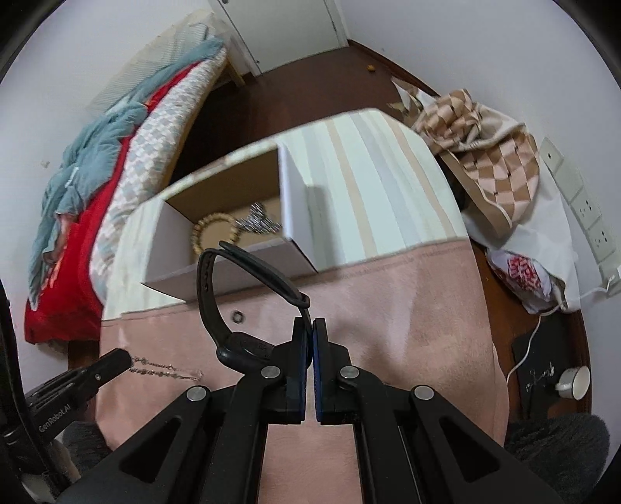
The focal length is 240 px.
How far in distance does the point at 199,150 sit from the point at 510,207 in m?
1.587

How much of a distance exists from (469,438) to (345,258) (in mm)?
193

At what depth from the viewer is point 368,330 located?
19.4 cm

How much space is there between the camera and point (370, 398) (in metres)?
0.064

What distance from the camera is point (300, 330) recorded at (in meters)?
0.107

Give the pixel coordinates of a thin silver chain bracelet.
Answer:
(165,368)

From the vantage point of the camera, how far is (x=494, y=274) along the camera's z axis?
0.532 metres

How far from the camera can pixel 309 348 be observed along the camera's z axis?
0.342 feet

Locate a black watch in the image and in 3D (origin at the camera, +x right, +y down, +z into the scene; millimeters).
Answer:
[241, 310], at (-71, 49, 240)

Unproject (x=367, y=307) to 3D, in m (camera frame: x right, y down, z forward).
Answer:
(0.050, 0.039, 0.202)

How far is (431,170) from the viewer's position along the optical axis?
0.240 m

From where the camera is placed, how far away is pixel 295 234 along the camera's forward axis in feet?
0.597

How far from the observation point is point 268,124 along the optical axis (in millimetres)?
1167

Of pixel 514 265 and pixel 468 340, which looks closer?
pixel 468 340

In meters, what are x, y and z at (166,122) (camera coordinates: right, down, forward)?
(-0.501, -0.493, 0.619)

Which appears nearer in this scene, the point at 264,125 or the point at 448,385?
the point at 448,385

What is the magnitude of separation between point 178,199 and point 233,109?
1615mm

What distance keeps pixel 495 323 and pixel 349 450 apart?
576 millimetres

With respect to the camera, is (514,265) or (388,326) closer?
(388,326)
